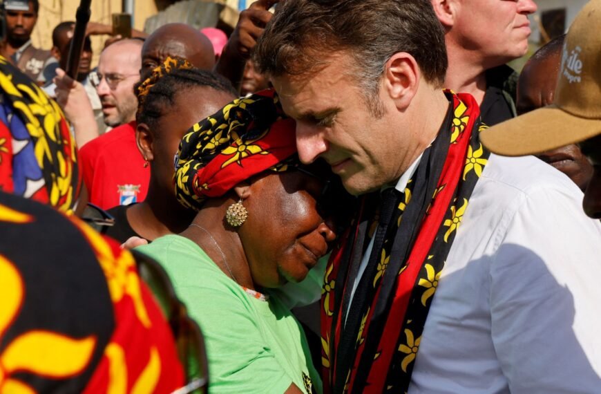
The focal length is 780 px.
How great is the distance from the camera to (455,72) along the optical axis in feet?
11.2

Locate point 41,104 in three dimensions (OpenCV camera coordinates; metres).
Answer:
(-0.57, -0.21, 1.72)

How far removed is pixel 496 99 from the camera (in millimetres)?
3555

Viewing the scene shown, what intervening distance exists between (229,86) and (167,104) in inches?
12.6

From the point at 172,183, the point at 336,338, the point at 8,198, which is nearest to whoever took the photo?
the point at 8,198

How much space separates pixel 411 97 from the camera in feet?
7.54

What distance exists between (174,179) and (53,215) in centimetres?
183

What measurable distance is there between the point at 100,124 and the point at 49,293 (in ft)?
21.9

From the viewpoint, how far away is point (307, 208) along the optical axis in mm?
2596

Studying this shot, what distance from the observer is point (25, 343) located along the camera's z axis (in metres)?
0.84

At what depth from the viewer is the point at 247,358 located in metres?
2.21

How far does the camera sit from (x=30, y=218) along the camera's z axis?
0.90m

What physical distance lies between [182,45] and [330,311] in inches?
119

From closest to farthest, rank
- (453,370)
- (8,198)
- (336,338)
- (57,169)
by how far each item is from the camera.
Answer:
(8,198)
(57,169)
(453,370)
(336,338)

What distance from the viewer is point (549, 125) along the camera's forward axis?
1831mm

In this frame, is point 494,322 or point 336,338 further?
point 336,338

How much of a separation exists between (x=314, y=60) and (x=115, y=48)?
12.7ft

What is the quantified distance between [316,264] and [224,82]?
128cm

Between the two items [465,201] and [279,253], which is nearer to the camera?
[465,201]

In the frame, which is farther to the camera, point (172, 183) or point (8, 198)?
point (172, 183)

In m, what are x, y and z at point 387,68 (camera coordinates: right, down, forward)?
(0.25, -0.37, 2.26)

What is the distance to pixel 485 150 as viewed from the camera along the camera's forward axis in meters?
2.24

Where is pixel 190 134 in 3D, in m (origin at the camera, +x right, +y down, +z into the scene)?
(-0.38, -0.21, 2.66)
